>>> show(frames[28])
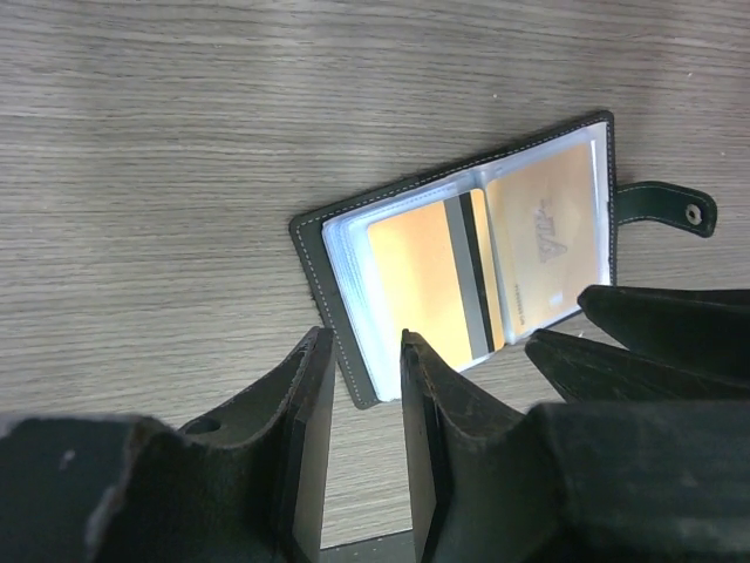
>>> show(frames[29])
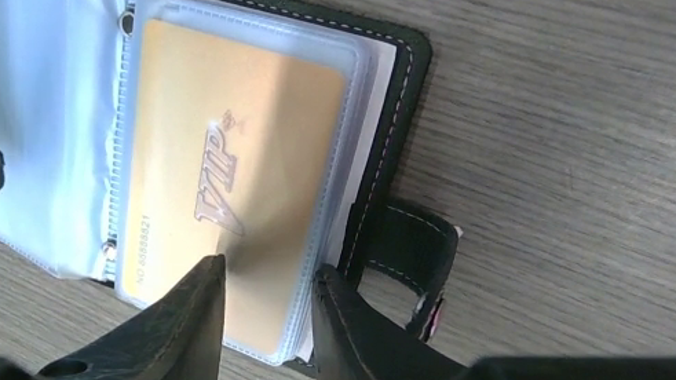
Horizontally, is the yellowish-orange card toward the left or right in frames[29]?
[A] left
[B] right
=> [A]
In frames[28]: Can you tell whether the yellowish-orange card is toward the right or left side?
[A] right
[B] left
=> [A]
